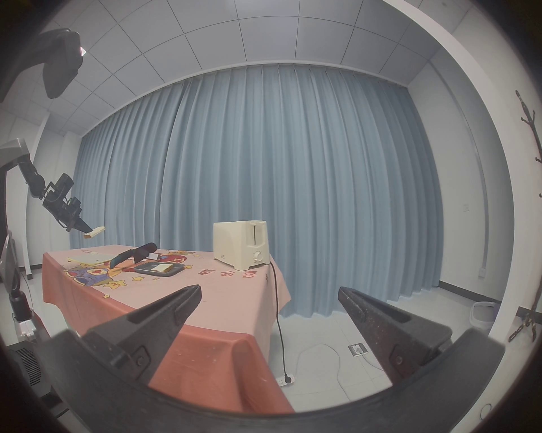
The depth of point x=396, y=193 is 46.4 in.
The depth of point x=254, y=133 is 51.6 in.
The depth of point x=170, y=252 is 28.2 in.
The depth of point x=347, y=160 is 49.0 in.
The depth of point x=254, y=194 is 50.1 in.
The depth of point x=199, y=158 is 51.0 in.
